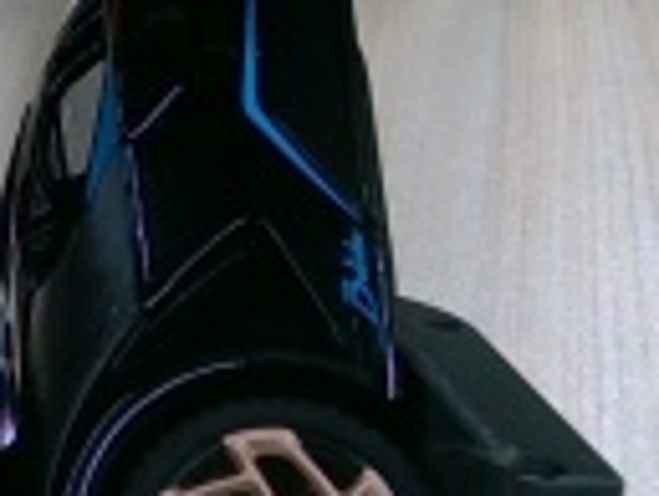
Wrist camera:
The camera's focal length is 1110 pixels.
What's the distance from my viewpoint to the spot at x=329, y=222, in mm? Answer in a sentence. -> The distance from the camera to the spot at x=329, y=222 comes out to 88 millimeters.
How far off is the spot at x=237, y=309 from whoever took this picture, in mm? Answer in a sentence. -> The spot at x=237, y=309 has a depth from the camera of 83 millimeters.
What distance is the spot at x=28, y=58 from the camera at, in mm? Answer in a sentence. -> From the lens, the spot at x=28, y=58 is about 179 millimeters away.
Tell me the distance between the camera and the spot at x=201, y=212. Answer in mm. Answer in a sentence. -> The spot at x=201, y=212 sits 86 millimeters from the camera.
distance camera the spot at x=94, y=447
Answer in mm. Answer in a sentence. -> The spot at x=94, y=447 sits 75 millimeters from the camera.
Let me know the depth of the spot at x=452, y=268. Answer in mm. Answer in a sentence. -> The distance from the camera to the spot at x=452, y=268 is 166 millimeters.
